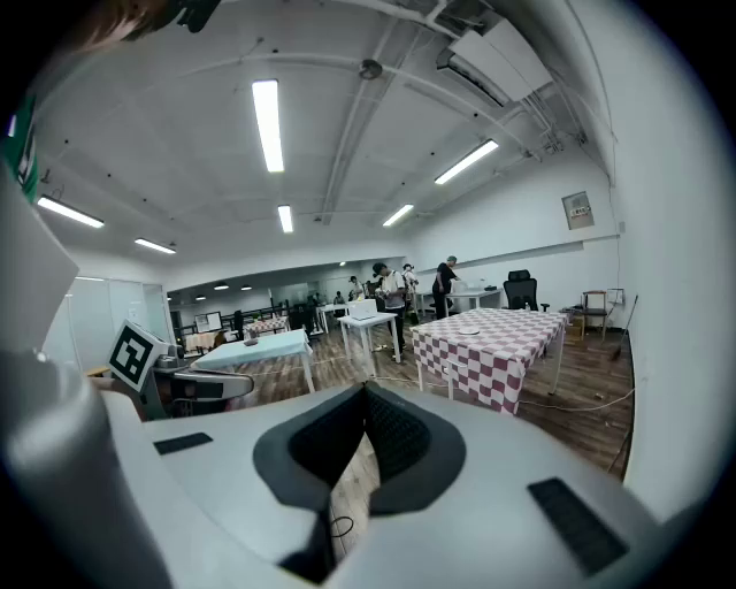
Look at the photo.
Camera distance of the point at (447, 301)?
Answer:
436.5 cm
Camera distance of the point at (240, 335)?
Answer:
377.2 cm
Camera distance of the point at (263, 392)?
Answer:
206.5 cm
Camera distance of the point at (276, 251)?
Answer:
454.1 cm
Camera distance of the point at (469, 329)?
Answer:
119.1 cm
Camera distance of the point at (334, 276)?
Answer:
606.1 cm
